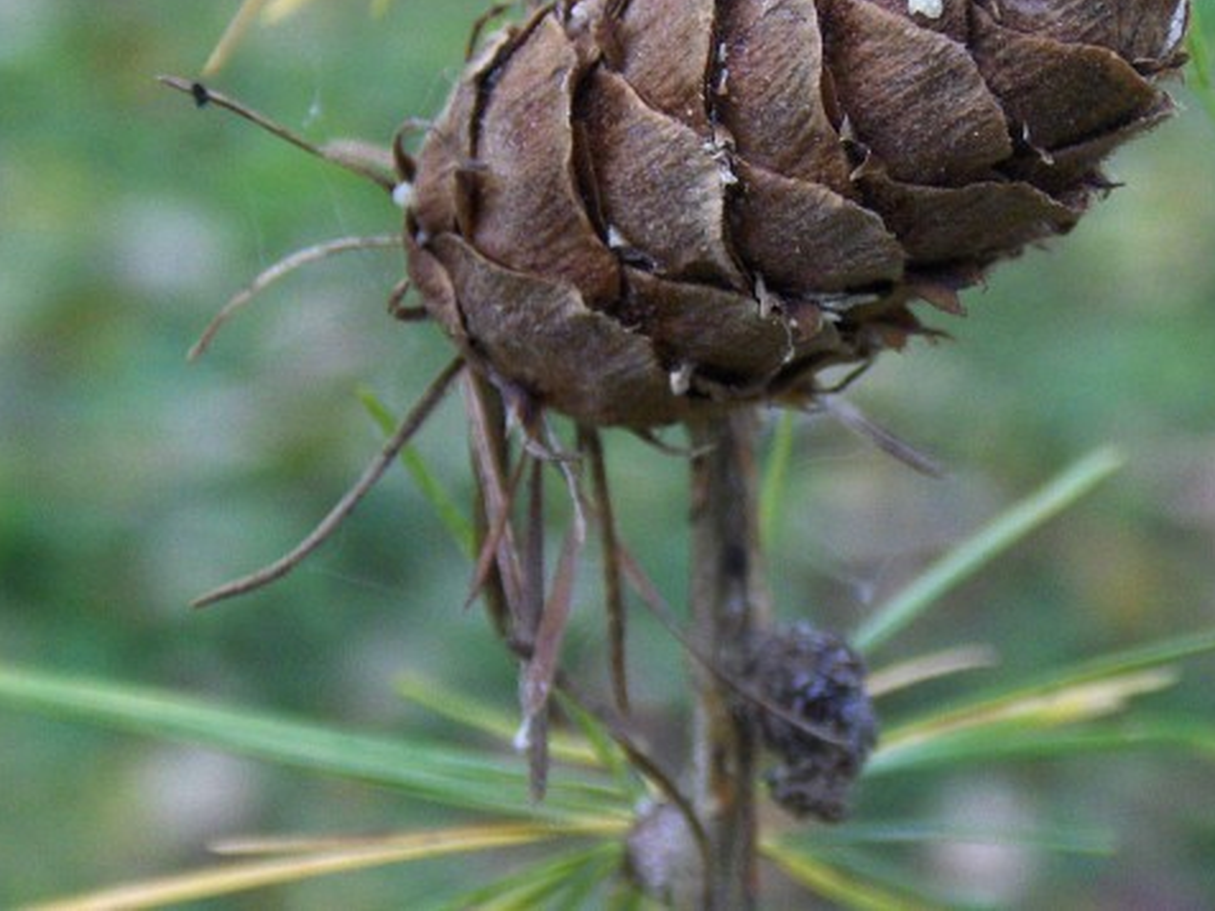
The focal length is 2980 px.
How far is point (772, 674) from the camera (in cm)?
11.9
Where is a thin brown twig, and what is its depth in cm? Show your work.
Location: (345, 498)
Edges: (202, 606), (463, 361)
Span in pixels = √((463 - 202)² + (606 - 361)²) = 358 px
Real span ≈ 1.3 cm
Depth = focal length · real span / span in pixels = 2980 · 1.3 / 358 = 10.8 cm
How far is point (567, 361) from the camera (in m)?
0.106
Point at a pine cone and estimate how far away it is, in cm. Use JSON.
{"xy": [795, 121], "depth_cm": 10.0}
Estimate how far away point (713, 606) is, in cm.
11.9
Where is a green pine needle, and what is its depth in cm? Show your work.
Location: (986, 547)
Edges: (856, 644), (1114, 452)
Span in pixels = √((1114 - 856)² + (644 - 452)²) = 322 px
Real span ≈ 1.4 cm
Depth = focal length · real span / span in pixels = 2980 · 1.4 / 322 = 13.0 cm
